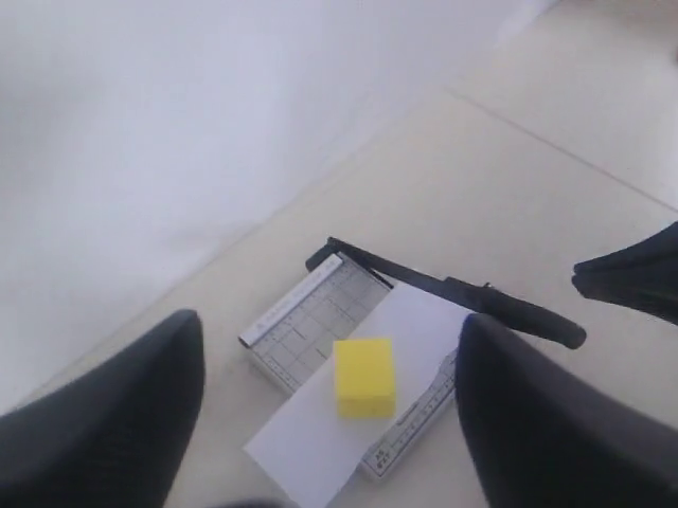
In the camera on the hand, the yellow cube is how much up or down from the gripper center line? Answer: Down: 237 millimetres
What's the approach-axis offset to the yellow cube from the fingertips? Answer: 340 millimetres
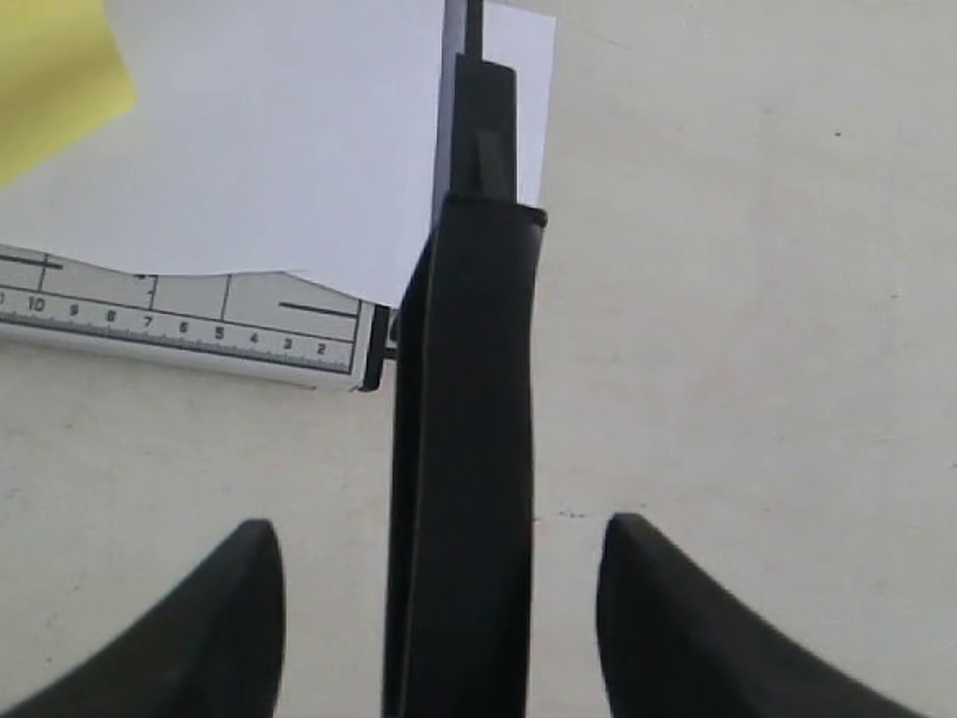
In the camera on the hand, the paper near x=23, y=74 is how much up or down from the gripper center line? Answer: Up: 69 millimetres
What's the approach-axis offset to the paper near x=23, y=74 from the fingertips? Answer: 103 millimetres
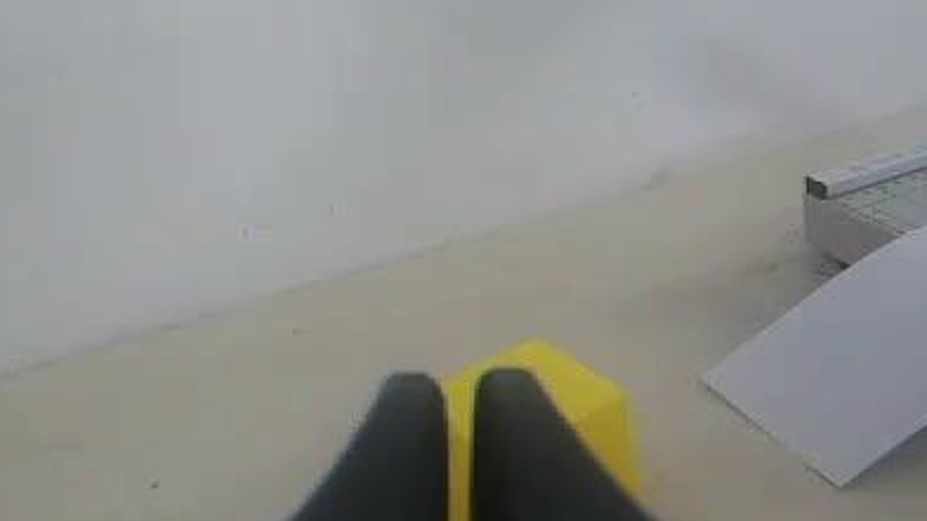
What's the approach-axis offset to the yellow cube from the fingertips? Answer: 273 millimetres
